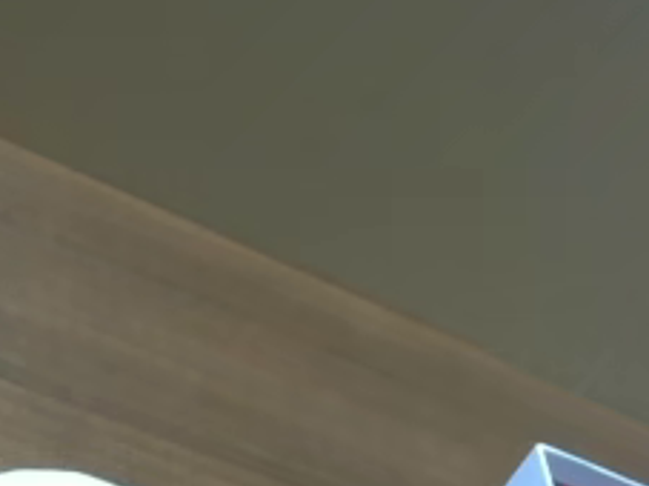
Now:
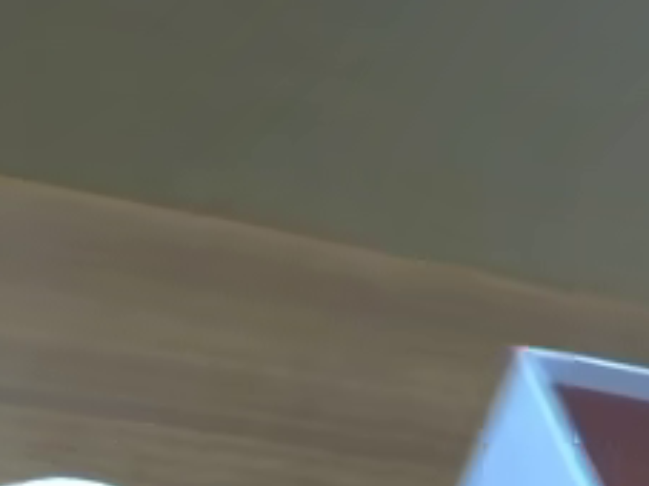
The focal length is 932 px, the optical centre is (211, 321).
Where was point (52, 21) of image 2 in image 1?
[131, 20]
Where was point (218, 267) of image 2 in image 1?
[239, 294]
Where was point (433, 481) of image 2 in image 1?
out of view
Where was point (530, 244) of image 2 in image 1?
[540, 338]
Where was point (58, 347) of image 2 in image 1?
[75, 339]
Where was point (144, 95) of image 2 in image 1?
[202, 112]
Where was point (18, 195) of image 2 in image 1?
[58, 181]
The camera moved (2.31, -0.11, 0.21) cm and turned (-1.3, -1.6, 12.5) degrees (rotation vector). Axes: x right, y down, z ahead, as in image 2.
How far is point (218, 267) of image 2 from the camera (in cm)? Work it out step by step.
Match in image 1: (239, 294)
Lens distortion: small
With the camera's turn undone = (239, 294) rotated by (1.3, 1.6, -12.5) degrees = (256, 265)
Parallax in x = 256 − 218 = 38 px
Pixels from centre = 256 − 211 = 45 px
Depth = (focal length × move right − pixels from centre × move ahead) / parallax = (932 × 2.31 − 45 × 0.21) / 38 = (2152.92 − 9.45) / 38 = 2143.47 / 38 = 56.4 cm
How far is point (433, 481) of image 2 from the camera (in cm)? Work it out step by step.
Match in image 1: out of view, so can't triangulate
Depth by eye ≈ 42.4 cm
